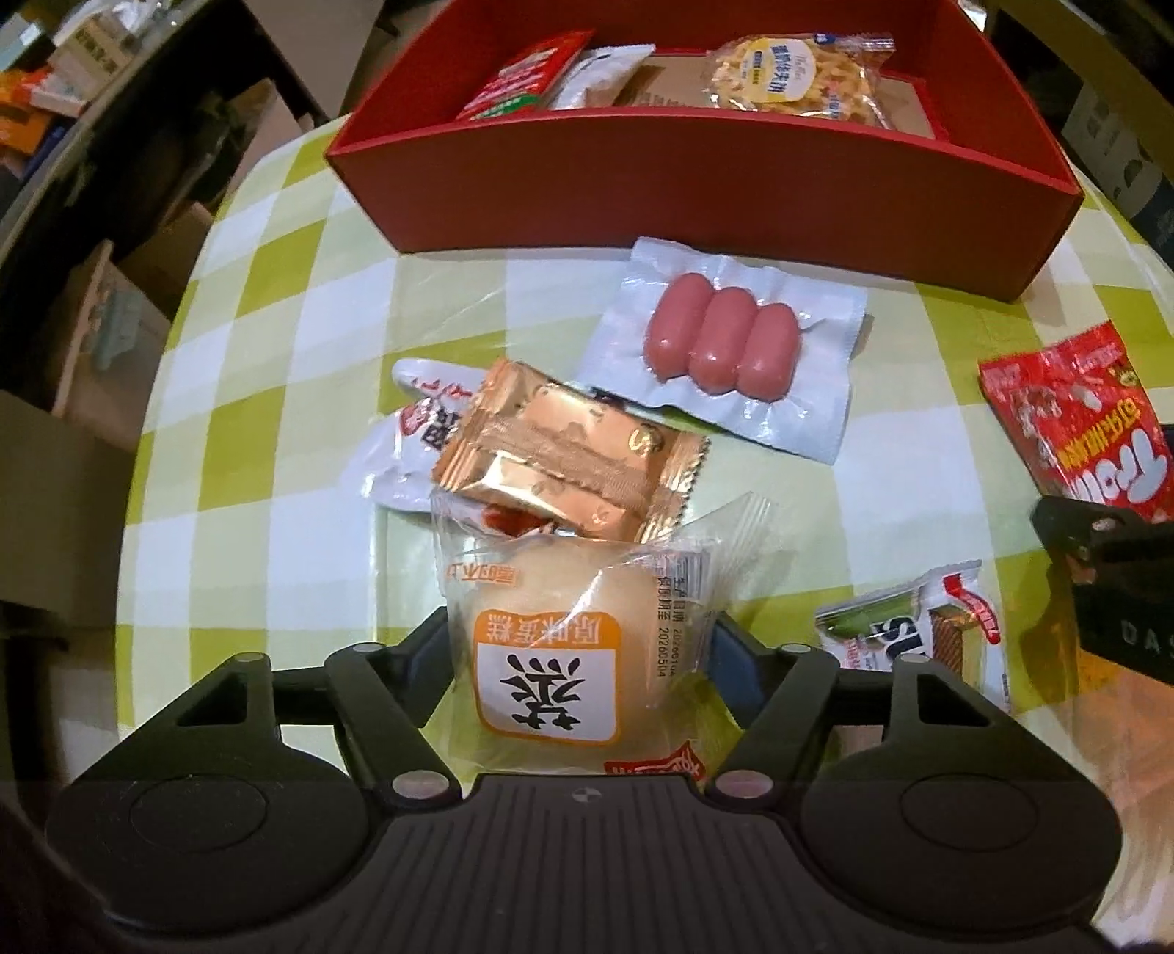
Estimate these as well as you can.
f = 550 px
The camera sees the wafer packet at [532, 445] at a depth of 0.17 m.
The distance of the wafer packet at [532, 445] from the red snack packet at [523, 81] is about 0.19 m.
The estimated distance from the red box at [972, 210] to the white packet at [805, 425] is 0.10 m.
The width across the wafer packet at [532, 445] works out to 0.04 m.
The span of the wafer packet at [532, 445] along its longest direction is 0.08 m.
